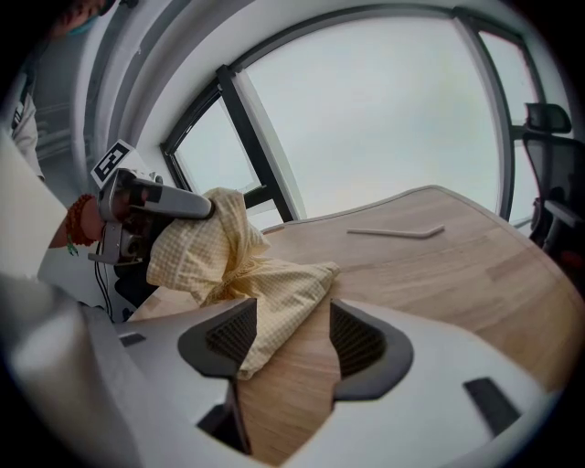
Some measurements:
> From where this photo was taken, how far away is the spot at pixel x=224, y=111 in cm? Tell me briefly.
The depth is 70.1 centimeters.
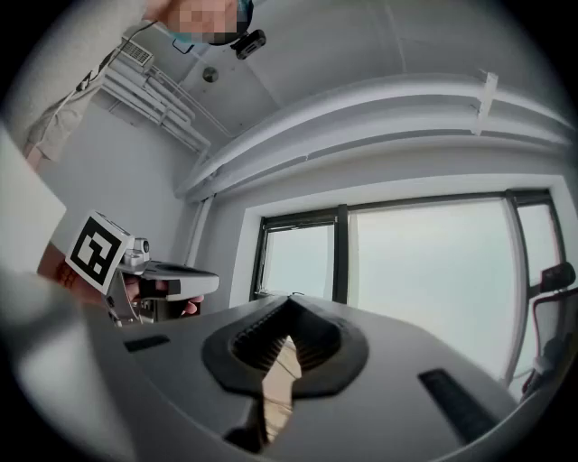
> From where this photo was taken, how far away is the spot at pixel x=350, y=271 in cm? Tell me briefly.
The depth is 99.1 centimeters.
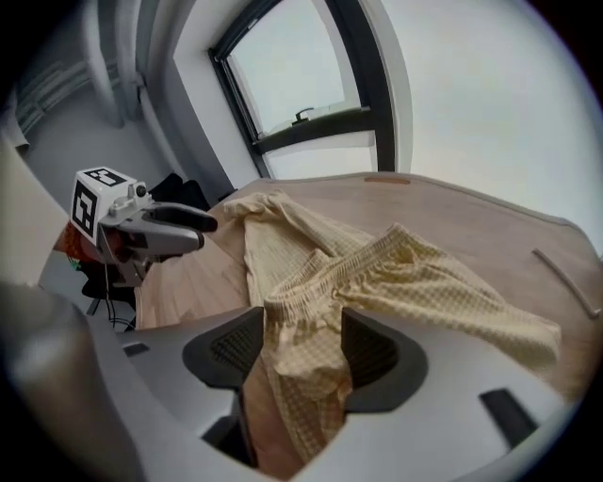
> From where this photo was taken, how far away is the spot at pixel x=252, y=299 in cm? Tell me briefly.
The depth is 17.5 centimeters.
